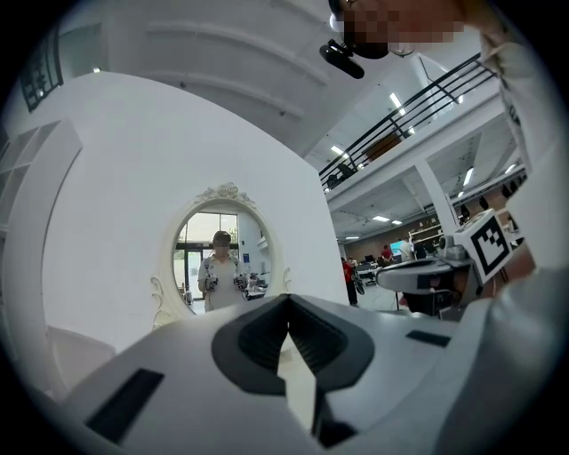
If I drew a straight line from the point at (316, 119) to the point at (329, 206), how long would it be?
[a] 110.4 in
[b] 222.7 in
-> [a] 110.4 in
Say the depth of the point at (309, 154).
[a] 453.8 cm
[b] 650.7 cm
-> [a] 453.8 cm
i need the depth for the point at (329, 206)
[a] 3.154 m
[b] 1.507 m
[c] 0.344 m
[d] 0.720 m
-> [a] 3.154 m
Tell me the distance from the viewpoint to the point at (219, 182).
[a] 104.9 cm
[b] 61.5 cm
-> [b] 61.5 cm
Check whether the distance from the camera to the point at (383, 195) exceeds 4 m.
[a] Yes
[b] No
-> [b] No
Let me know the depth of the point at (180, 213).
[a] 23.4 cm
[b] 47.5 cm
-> [b] 47.5 cm
